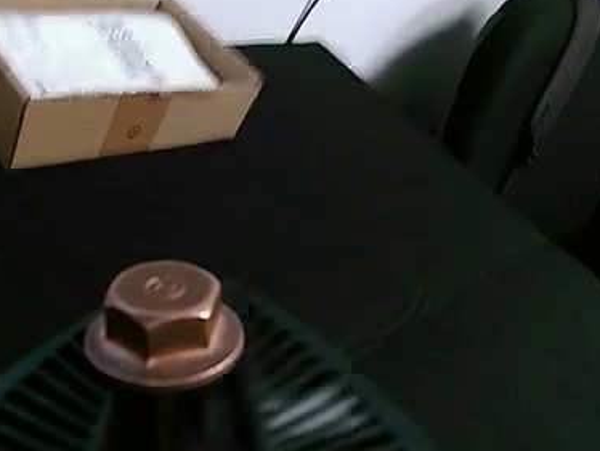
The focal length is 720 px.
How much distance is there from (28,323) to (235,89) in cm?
22.2

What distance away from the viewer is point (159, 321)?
99 millimetres

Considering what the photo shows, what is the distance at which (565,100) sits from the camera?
0.89m

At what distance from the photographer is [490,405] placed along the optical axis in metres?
0.43

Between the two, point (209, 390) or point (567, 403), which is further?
point (567, 403)

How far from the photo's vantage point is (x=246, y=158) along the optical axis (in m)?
0.52

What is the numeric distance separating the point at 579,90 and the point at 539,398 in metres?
0.57

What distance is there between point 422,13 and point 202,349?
0.79 m

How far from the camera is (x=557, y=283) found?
581mm

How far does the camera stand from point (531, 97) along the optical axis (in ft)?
2.77

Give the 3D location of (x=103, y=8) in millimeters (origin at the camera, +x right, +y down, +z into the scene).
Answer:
(-138, -153, 498)

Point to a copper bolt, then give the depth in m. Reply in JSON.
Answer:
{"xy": [164, 326], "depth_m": 0.099}

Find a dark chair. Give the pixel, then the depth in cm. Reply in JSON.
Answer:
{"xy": [554, 81], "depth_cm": 85.3}

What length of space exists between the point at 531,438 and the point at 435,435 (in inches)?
2.70

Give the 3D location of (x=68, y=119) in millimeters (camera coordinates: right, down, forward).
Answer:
(-130, -59, 397)

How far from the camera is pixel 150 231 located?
41.5 centimetres

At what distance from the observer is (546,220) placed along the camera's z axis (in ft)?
3.44

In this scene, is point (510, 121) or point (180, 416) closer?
point (180, 416)

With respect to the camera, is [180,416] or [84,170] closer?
[180,416]
